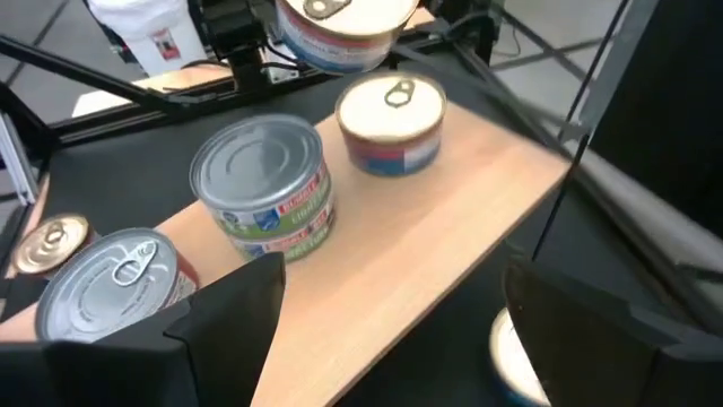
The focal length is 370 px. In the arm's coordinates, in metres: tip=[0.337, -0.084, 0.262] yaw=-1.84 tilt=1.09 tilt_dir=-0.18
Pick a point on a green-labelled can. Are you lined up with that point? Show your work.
Green-labelled can: at (266, 187)
Going straight down, the gripper lands: below the image
Gap right in the image ≈ -0.076 m
Gap up in the image ≈ 0.090 m
Image right, in the arm's axes = (cos(yaw), sin(yaw)) = (cos(-1.84), sin(-1.84)) = (-0.266, -0.964)
Image up, in the arm's axes = (-sin(yaw), cos(yaw)) = (0.964, -0.266)
Move = gap right × image right + gap up × image up = -0.076 × (-0.266, -0.964) + 0.090 × (0.964, -0.266) = (0.107, 0.049) m
Target = tip + move = (0.337, -0.084) + (0.107, 0.049) = (0.444, -0.035) m
Distance to move = √(0.107² + 0.049²) = 0.118 m
Lined up (within 0.02 m)? 0.118 ≥ 0.02, so no
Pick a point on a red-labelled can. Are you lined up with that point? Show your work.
Red-labelled can: at (114, 284)
Going straight down, the gripper lands: below the image
Gap right in the image ≈ -0.181 m
Gap up in the image ≈ 0.053 m
Image right, in the arm's axes = (cos(yaw), sin(yaw)) = (cos(-1.84), sin(-1.84)) = (-0.266, -0.964)
Image up, in the arm's axes = (-sin(yaw), cos(yaw)) = (0.964, -0.266)
Move = gap right × image right + gap up × image up = -0.181 × (-0.266, -0.964) + 0.053 × (0.964, -0.266) = (0.099, 0.160) m
Target = tip + move = (0.337, -0.084) + (0.099, 0.160) = (0.436, 0.076) m
Distance to move = √(0.099² + 0.160²) = 0.188 m
Lined up (within 0.02 m)? 0.188 ≥ 0.02, so no
